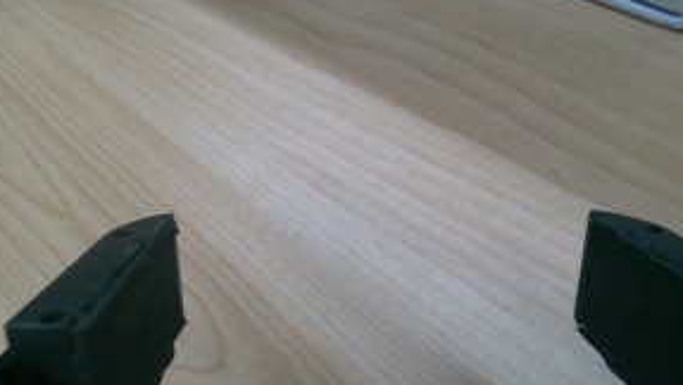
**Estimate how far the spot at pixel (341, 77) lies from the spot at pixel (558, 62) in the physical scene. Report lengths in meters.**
I get 0.077 m.

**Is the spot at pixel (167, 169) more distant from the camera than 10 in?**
No

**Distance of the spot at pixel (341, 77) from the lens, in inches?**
Around 7.2 in.

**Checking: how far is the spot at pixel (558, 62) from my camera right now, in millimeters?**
Around 185 mm.

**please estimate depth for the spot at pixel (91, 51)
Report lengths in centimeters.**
The depth is 19.2 cm.

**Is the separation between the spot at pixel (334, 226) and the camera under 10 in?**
Yes

